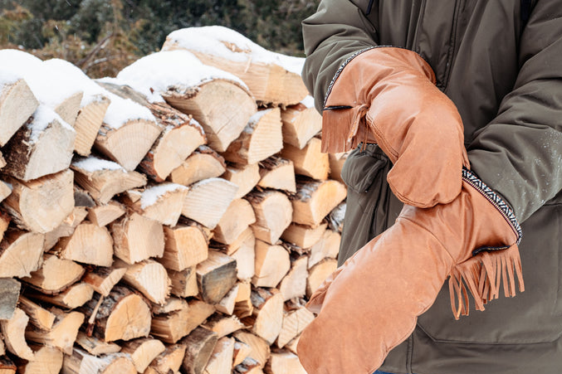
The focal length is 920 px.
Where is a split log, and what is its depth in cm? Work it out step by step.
Position in the image: (245, 63)
Endpoints: (173, 31), (306, 93)
Size in the image = sqrt((306 - 173)^2 + (93 - 31)^2) = 147 px
True size: about 32.5 cm
Distance = focal length * true size / size in the image = 920 * 32.5 / 147 = 203.4 cm
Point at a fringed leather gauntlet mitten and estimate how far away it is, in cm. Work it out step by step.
Position in the image: (409, 281)
Endpoints: (301, 362), (509, 206)
Size in the image = sqrt((509 - 301)^2 + (362 - 206)^2) = 260 px
True size: about 29.9 cm
Distance = focal length * true size / size in the image = 920 * 29.9 / 260 = 105.8 cm
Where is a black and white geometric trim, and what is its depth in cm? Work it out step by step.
Position in the image: (494, 202)
Endpoints: (465, 167), (520, 241)
Size in the image = sqrt((520 - 465)^2 + (241 - 167)^2) = 92 px
True size: about 10.6 cm
Distance = focal length * true size / size in the image = 920 * 10.6 / 92 = 106.0 cm
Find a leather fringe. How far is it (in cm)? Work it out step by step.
Position in the image: (485, 279)
Endpoints: (451, 299), (520, 259)
Size in the image = sqrt((520 - 451)^2 + (299 - 259)^2) = 80 px
True size: about 9.5 cm
Distance = focal length * true size / size in the image = 920 * 9.5 / 80 = 109.2 cm
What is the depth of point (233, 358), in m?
2.10
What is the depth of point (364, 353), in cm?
104.9
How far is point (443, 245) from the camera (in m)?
1.06
